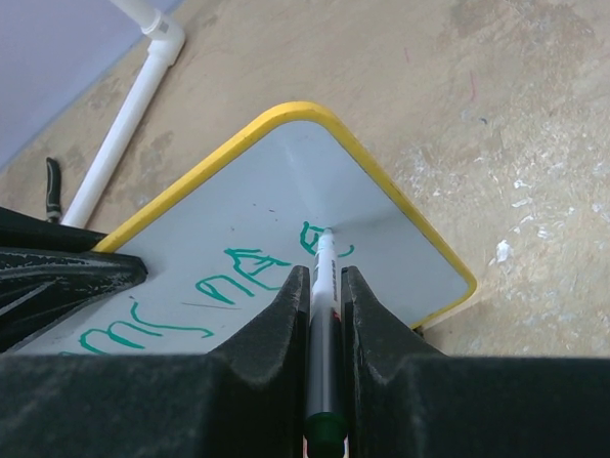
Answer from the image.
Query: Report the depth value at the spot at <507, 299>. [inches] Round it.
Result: 12 in.
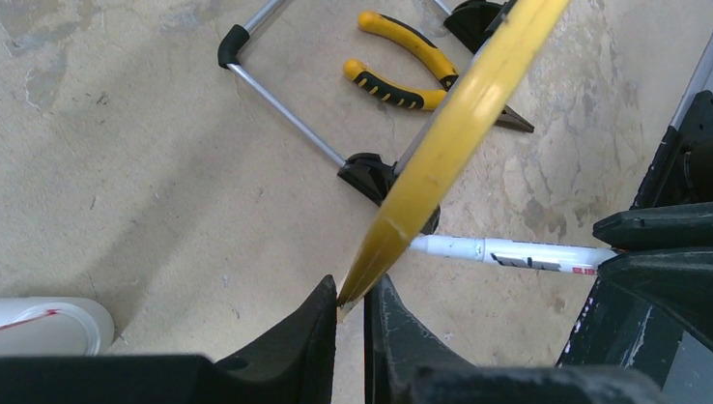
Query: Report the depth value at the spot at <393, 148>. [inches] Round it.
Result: 11 in.
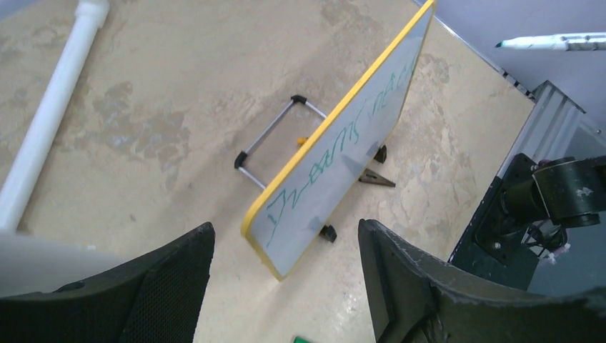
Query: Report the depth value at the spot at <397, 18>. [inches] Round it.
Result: 23 in.
